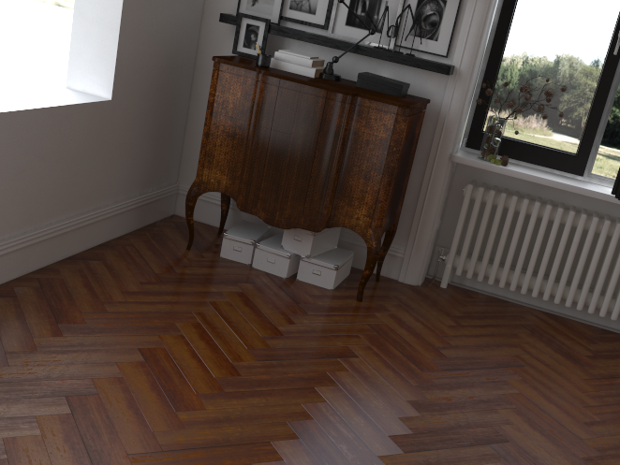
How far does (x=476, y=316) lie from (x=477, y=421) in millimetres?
1438

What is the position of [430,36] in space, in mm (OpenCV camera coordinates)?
(733, -1194, 5112)

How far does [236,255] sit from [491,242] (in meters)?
1.66

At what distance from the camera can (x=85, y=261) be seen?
186 inches

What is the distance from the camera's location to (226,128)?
5000 mm

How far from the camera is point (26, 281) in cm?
431

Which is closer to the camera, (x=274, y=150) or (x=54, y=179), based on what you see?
(x=54, y=179)

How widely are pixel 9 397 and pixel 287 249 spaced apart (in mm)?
2246

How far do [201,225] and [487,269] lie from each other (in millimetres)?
1990

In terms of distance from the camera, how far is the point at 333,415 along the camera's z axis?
356 centimetres

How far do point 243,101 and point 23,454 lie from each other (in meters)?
2.64

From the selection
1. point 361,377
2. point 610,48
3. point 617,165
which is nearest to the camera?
point 361,377

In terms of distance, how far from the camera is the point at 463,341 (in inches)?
185

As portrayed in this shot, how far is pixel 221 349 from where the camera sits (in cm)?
398

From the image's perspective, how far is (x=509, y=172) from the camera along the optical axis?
202 inches

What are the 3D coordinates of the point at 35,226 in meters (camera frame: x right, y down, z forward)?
(-1.44, -0.03, 4.39)

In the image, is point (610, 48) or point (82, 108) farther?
point (610, 48)

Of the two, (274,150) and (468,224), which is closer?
(274,150)

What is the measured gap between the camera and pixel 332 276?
199 inches

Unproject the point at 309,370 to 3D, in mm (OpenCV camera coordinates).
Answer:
(-2, 660, 3949)

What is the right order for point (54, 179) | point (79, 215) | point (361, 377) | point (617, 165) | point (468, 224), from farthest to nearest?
point (617, 165)
point (468, 224)
point (79, 215)
point (54, 179)
point (361, 377)

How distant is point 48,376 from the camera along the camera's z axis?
3410 mm

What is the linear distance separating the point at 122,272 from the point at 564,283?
9.07ft
